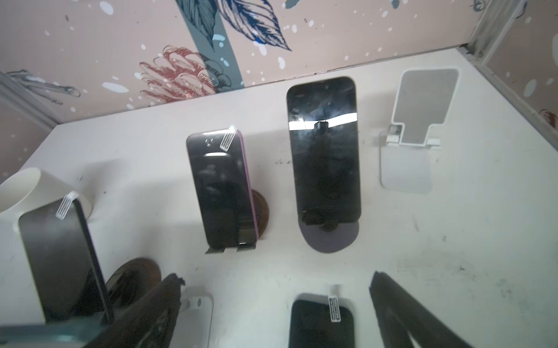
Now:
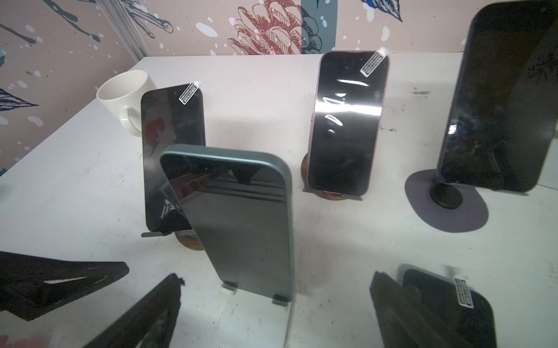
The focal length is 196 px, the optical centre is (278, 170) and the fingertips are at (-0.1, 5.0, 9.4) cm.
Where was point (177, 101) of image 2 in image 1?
[54, 217]
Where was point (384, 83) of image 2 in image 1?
[242, 151]
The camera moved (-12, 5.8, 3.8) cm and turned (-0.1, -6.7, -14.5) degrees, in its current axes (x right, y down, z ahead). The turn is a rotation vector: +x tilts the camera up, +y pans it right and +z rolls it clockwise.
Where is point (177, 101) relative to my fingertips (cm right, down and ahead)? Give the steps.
Same point in image 1: (54, 217)
Lens distortion: small
Without the rotation = (54, 217) rotated by (0.1, 6.7, 14.5) degrees = (97, 163)
Shift in x = 97 - 177 = -80 px
Pixels from centre = 97 - 278 = -181 px
Depth = (focal length * move right - pixels from centre * move ahead) / shift = (196 * (-12) - (-181) * 3.8) / (-80) = (-2352 - (-687.8)) / (-80) = -1664.2 / (-80) = 20.8 cm
Right of the camera: about -10.7 cm
Down from the camera: about -7.0 cm
From the fingertips = (right, down, depth) - fingertips = (-10.7, -7.0, 20.8) - (-0.1, 5.0, 9.4) = (-10.6, -12.0, 11.4) cm
Between the fingers? no
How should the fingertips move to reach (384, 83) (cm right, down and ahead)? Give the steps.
Same point in image 1: (242, 151)
Lens distortion: small
Without the rotation = (242, 151) rotated by (0.1, 6.7, 14.5) degrees = (271, 145)
Shift in x = 271 - 384 = -113 px
Pixels from centre = 271 - 278 = -7 px
Depth = (focal length * move right - pixels from centre * move ahead) / shift = (196 * (-12) - (-7) * 3.8) / (-113) = (-2352 - (-26.6)) / (-113) = -2325.4 / (-113) = 20.6 cm
Right of the camera: about 11.3 cm
Down from the camera: about -8.6 cm
From the fingertips = (right, down, depth) - fingertips = (11.3, -8.6, 20.6) - (-0.1, 5.0, 9.4) = (11.4, -13.6, 11.2) cm
Between the fingers? no
